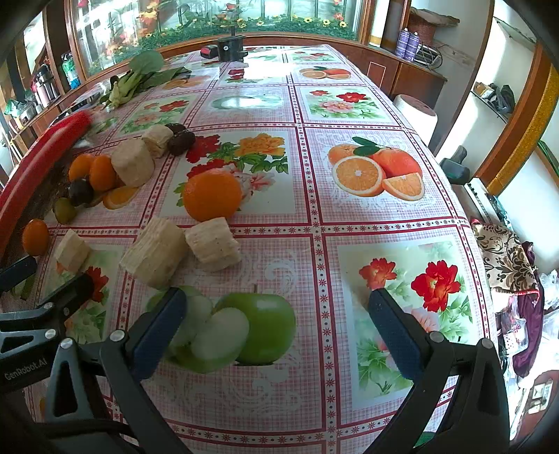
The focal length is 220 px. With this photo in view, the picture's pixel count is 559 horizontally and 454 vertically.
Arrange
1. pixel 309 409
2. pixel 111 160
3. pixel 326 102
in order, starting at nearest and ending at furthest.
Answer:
pixel 309 409
pixel 111 160
pixel 326 102

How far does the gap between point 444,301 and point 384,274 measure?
4.9 cm

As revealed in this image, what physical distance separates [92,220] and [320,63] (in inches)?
17.25

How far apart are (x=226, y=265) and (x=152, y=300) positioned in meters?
0.05

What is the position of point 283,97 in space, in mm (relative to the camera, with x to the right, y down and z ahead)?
(8, -168, 235)

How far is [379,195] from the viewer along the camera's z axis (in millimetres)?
147

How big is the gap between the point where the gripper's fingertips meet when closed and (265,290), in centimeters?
1.7

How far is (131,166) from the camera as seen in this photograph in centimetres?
13.8

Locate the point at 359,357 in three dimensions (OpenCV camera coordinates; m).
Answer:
(0.043, 0.067, 0.092)

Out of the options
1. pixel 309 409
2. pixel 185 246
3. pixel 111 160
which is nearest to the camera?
pixel 309 409

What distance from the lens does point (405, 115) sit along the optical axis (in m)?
0.84

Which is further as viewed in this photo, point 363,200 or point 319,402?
point 363,200

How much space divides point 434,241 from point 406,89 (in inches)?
53.50

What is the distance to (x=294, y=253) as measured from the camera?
4.96 inches

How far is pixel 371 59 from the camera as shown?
875mm

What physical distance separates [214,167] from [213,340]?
0.425ft

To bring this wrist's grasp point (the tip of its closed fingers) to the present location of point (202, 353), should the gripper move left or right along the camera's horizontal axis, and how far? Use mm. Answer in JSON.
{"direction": "left", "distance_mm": 40}

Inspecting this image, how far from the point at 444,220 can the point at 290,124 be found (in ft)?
0.55

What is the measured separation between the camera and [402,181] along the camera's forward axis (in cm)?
15.4

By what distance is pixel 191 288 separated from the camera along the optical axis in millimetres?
114

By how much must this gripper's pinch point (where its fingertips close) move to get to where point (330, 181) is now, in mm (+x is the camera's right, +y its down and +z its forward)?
(39, -73, 26)

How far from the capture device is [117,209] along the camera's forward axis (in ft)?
0.47

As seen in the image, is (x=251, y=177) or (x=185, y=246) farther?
(x=251, y=177)

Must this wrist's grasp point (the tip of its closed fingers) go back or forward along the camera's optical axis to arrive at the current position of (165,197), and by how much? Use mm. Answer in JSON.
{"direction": "forward", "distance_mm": 20}

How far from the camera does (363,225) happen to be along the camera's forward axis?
5.30 inches

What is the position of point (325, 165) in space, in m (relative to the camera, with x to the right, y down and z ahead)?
(0.038, -0.052, 0.165)

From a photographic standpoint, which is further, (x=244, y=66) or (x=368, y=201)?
(x=244, y=66)
